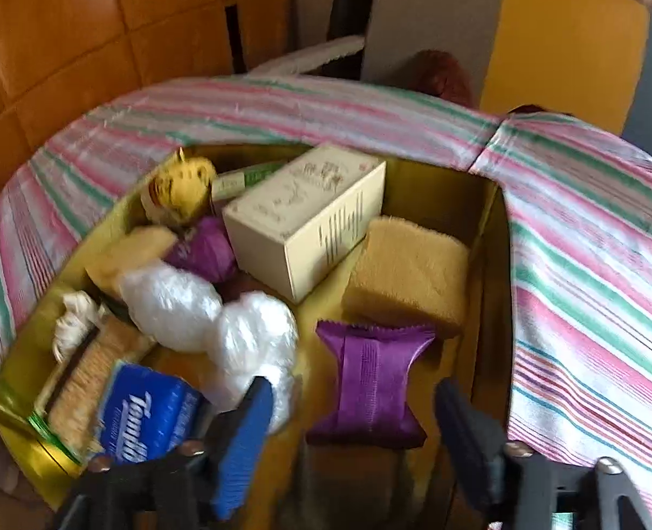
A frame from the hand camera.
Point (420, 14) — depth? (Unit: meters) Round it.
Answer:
The range from the camera to point (420, 14) is 0.69 meters.
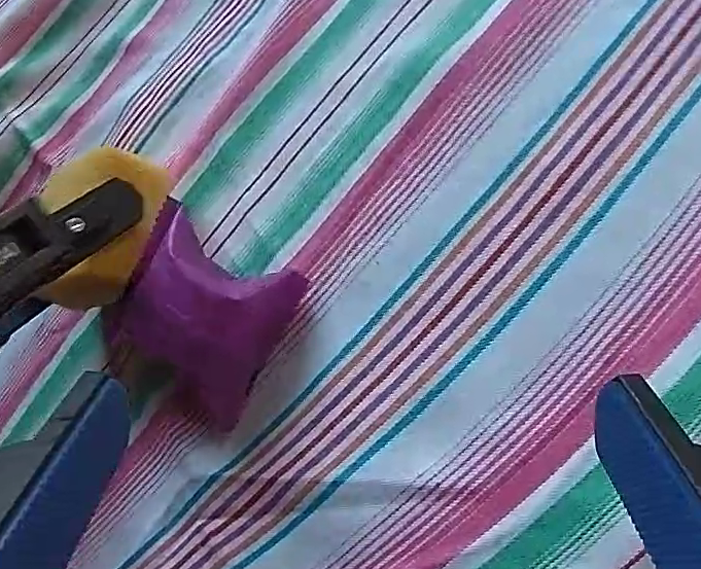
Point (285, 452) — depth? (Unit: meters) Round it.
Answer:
The range from the camera to point (285, 452) is 0.20 meters.
